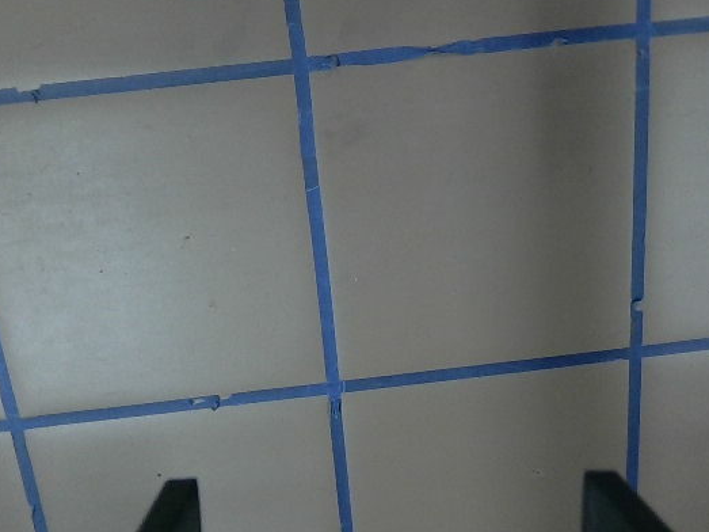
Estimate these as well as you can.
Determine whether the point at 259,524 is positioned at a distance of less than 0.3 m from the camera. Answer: Nope
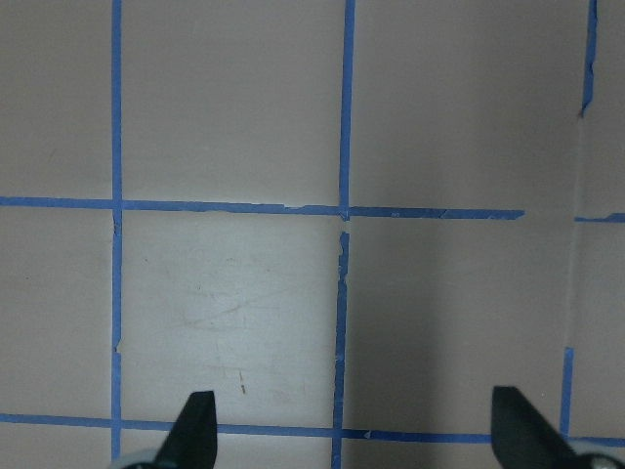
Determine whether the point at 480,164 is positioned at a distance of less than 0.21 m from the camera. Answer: Nope
